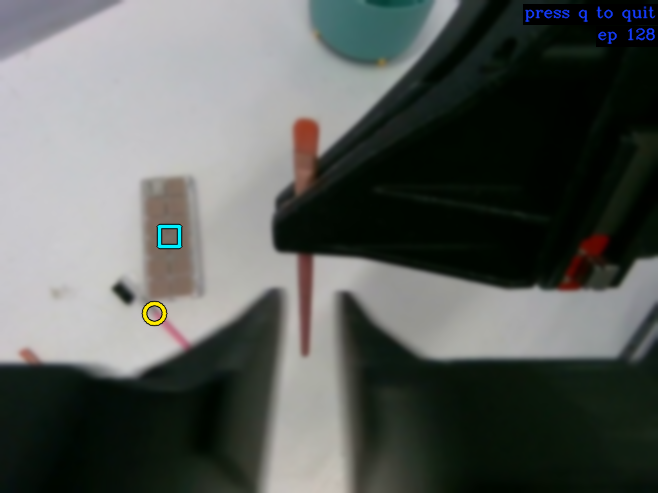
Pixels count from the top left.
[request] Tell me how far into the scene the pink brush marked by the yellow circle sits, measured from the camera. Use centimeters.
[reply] 37.7 cm.
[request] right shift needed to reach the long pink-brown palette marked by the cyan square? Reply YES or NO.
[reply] NO.
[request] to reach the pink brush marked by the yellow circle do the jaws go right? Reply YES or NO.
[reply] NO.
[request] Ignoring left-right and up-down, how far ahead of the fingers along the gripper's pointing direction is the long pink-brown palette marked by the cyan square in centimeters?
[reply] 18.1 cm.
